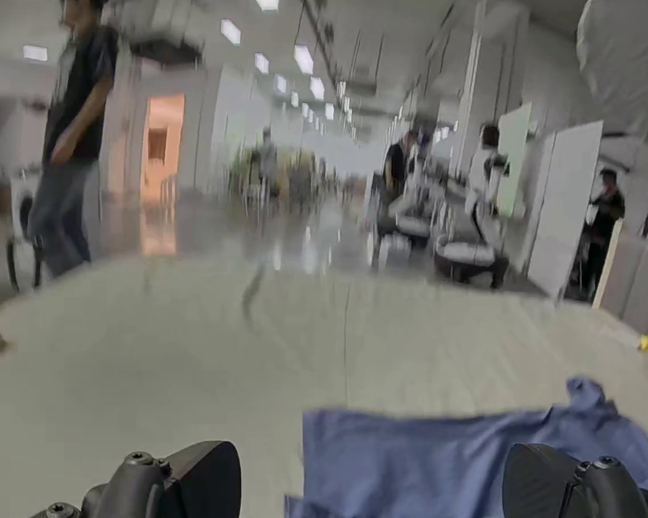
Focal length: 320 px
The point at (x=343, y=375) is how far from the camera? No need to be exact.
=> around 52 cm
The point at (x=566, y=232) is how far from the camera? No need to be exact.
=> around 247 cm
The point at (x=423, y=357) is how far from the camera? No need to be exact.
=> around 60 cm
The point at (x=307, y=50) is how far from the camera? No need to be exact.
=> around 659 cm
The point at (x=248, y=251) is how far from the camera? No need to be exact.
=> around 341 cm
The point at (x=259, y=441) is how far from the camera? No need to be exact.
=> around 36 cm
